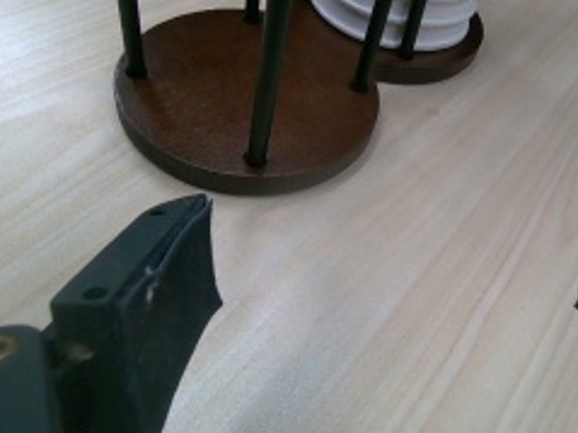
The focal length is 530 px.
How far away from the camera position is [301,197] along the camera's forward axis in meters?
0.199

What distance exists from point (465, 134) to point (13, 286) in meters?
0.185

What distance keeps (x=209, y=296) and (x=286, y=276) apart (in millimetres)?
73

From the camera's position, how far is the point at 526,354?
169 millimetres

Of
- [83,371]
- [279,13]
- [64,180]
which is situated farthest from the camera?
[64,180]

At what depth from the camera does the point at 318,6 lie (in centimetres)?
25.3

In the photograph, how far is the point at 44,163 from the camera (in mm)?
195

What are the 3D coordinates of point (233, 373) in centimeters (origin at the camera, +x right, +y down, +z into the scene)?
(-1.5, 4.5, 15.6)

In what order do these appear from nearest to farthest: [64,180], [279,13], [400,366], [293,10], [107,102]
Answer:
[279,13]
[400,366]
[64,180]
[107,102]
[293,10]

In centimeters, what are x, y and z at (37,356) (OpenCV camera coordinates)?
(-2.9, 1.6, 6.4)

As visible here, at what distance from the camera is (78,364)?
0.228 feet

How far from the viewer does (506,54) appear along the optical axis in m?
0.280

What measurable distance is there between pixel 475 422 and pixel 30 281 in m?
0.140

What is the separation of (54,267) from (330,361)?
0.294 feet

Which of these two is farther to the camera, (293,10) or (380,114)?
(293,10)

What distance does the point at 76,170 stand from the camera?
19.5 cm

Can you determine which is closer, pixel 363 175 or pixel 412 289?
pixel 412 289

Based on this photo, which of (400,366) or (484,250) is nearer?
(400,366)

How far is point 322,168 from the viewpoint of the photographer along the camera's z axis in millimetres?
195

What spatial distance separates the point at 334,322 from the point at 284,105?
91mm

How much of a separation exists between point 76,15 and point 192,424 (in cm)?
19.4

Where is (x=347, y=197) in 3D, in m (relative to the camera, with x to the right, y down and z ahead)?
(0.023, -0.008, 0.202)

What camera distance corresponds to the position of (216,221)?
18.8 centimetres
